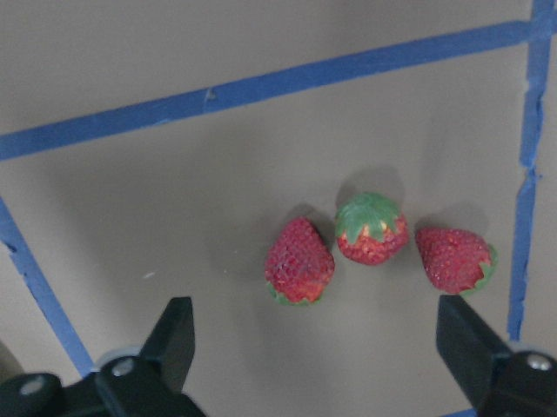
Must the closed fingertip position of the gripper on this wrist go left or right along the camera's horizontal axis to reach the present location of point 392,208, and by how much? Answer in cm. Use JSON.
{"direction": "right", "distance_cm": 3.4}

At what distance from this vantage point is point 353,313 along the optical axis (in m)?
0.220

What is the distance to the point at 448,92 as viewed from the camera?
0.570ft

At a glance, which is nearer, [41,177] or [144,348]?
[144,348]

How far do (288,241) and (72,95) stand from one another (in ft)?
0.343

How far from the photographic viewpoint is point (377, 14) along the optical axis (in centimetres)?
15.7

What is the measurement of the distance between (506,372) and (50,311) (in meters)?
0.195

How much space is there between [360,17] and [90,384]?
0.151 meters

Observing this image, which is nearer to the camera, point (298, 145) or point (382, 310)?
point (298, 145)

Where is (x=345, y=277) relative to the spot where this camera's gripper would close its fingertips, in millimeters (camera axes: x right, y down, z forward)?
(20, -2, 51)

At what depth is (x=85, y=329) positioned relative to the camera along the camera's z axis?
20.4 cm

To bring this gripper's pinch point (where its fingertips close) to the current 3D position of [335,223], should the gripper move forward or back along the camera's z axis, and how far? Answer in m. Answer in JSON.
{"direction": "forward", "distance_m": 0.021}

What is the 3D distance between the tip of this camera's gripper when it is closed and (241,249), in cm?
5.2

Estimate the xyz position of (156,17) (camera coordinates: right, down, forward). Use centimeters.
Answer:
(-4.7, -7.0, 14.9)

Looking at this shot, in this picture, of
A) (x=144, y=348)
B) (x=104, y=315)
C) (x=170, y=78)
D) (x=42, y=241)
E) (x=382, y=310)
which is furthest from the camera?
(x=382, y=310)

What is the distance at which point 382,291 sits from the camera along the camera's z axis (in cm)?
21.7

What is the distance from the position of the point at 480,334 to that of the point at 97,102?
0.512ft

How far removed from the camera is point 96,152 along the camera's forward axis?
167mm

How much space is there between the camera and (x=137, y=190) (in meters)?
0.176

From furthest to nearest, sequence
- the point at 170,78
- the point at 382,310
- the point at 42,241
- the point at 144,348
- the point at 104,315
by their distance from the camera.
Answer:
the point at 382,310, the point at 104,315, the point at 42,241, the point at 170,78, the point at 144,348

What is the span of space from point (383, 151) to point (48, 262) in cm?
16.1

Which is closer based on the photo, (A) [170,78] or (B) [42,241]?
(A) [170,78]

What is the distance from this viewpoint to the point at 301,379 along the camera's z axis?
0.778 feet

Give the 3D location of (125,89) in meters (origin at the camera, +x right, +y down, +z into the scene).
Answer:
(-0.062, -0.046, 0.158)

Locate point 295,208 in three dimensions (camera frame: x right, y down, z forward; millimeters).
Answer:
(5, 1, 190)

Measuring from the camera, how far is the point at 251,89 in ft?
0.536

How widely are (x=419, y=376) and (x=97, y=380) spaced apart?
20.8 centimetres
